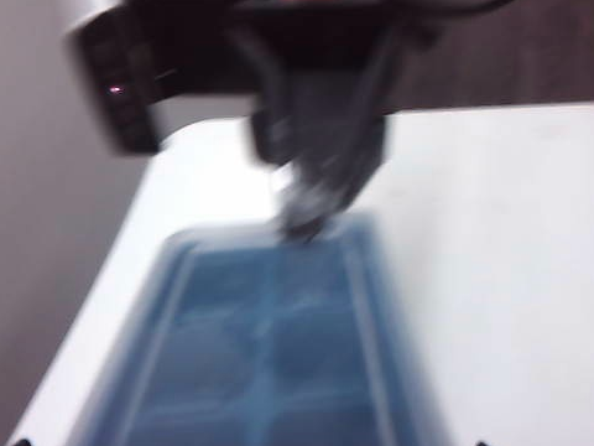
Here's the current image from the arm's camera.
The depth of the table at (516, 248) is 412 millimeters.
Measured in 3D, the distance from the table at (516, 248) to the lidded tray at (258, 384) is 212 millimeters.
Of the lidded tray at (258, 384) and point (11, 175), the one in front from the camera's view is the lidded tray at (258, 384).
Point (77, 122) and point (493, 14) sit about 1548 millimeters from each other.
The real-world distance between point (447, 320) and point (342, 1) is approximately 254 millimeters.
Point (493, 14) is at a depth of 1944 millimeters.
Measured point to point, point (11, 175) and point (585, 138) are 736 millimeters apart.
The distance between the camera and point (77, 122) comes out to 929 millimeters.
